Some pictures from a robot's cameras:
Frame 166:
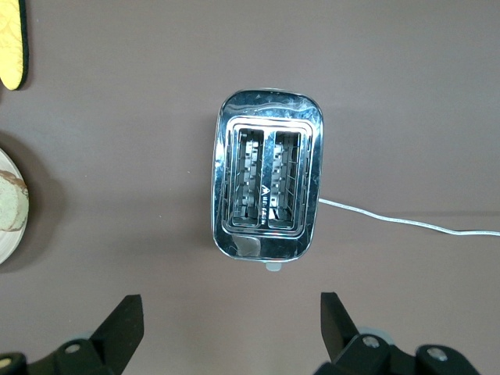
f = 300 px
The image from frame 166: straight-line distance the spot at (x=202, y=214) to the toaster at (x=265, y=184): 23 cm
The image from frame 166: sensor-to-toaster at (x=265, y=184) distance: 44 cm
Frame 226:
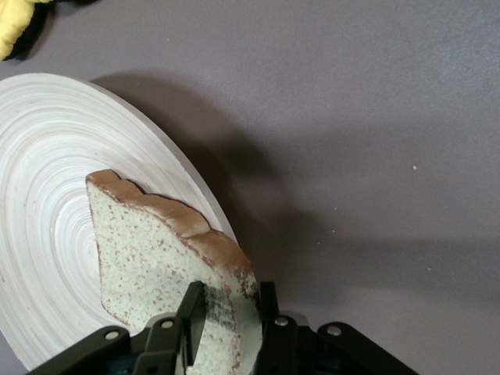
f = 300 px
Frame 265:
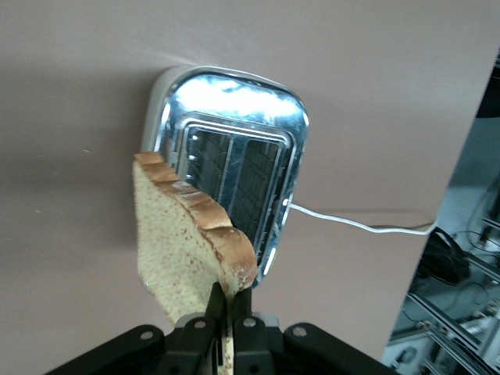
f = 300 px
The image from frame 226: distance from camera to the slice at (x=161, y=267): 18 cm
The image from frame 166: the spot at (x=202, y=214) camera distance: 62 cm
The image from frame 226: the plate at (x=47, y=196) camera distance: 25 cm
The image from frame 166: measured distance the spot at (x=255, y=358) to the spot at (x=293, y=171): 45 cm
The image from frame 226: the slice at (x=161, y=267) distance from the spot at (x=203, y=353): 5 cm
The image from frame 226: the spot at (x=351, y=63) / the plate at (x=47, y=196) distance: 26 cm
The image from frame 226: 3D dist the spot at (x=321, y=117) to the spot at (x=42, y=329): 32 cm
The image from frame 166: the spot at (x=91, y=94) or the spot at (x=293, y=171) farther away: The spot at (x=91, y=94)
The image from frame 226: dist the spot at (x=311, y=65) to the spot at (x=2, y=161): 26 cm
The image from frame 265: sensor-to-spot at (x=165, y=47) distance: 40 cm
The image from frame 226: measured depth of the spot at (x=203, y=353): 17 cm
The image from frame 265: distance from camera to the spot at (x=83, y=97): 39 cm
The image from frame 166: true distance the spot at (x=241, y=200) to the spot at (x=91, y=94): 38 cm
